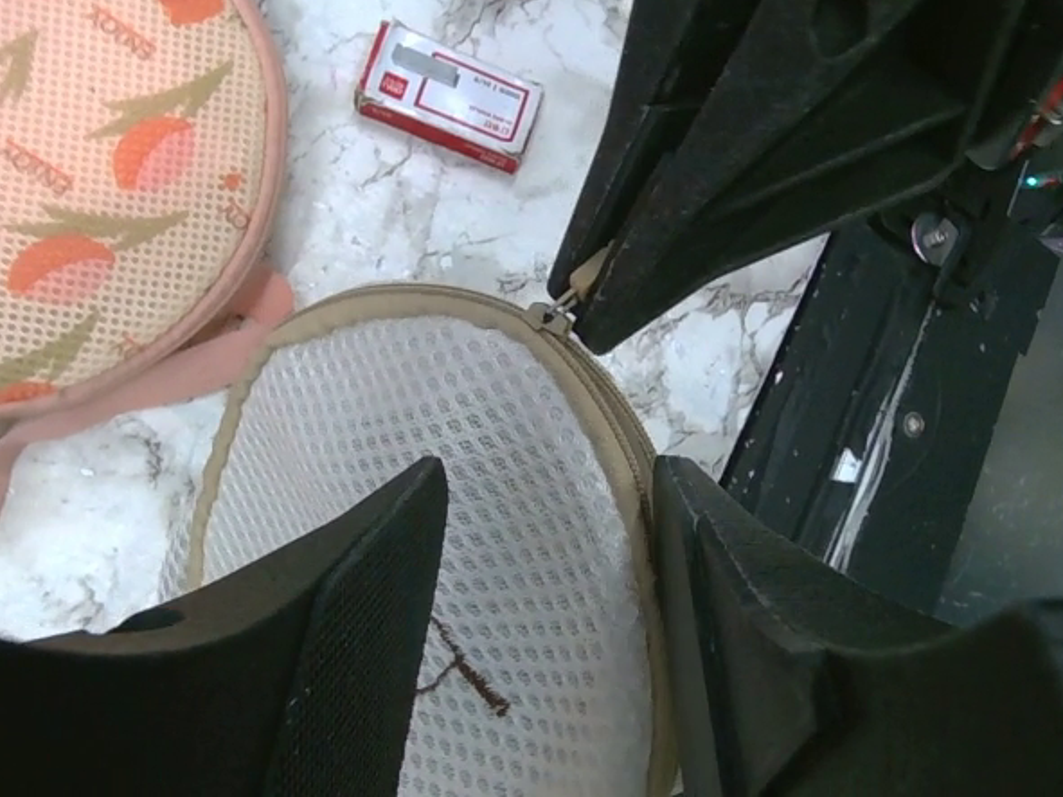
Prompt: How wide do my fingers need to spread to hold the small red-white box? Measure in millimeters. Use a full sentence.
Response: The breadth of the small red-white box is about 38 millimeters.

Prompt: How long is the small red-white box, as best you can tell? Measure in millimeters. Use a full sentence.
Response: From one end to the other, the small red-white box is roughly 70 millimeters.

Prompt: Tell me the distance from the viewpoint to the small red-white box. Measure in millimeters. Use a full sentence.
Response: The small red-white box sits 320 millimeters from the camera.

